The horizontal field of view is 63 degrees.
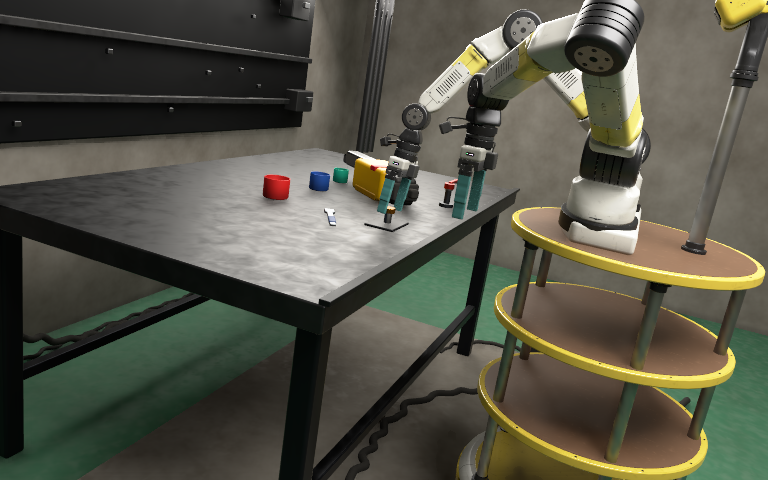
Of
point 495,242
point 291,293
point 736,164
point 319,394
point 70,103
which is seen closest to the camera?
point 291,293

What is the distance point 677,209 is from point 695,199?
4.54 inches

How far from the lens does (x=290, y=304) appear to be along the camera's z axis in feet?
3.868

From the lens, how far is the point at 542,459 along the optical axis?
1787 mm

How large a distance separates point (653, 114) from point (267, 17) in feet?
7.696

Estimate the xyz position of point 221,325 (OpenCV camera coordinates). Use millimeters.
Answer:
(-729, 384, 2803)

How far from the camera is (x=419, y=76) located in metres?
4.328

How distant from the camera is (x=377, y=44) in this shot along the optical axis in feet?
11.668

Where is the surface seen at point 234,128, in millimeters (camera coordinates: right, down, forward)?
(-775, -578, 3236)

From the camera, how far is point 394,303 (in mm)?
3381

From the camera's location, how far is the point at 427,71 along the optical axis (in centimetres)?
429.9

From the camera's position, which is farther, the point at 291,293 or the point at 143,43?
the point at 143,43

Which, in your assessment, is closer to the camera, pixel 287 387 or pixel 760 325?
pixel 287 387

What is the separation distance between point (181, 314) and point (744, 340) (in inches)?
123.63

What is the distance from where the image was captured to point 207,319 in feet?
9.322

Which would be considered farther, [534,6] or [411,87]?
[411,87]

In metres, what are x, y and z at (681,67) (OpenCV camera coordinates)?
(1.759, -1.020, 3.694)

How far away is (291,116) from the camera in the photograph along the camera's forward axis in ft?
12.199

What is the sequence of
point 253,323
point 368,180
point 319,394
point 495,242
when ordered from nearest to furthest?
point 319,394 → point 368,180 → point 253,323 → point 495,242

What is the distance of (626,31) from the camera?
0.974 m

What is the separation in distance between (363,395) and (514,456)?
0.748 meters

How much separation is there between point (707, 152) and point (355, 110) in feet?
7.663

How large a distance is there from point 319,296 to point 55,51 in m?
1.622
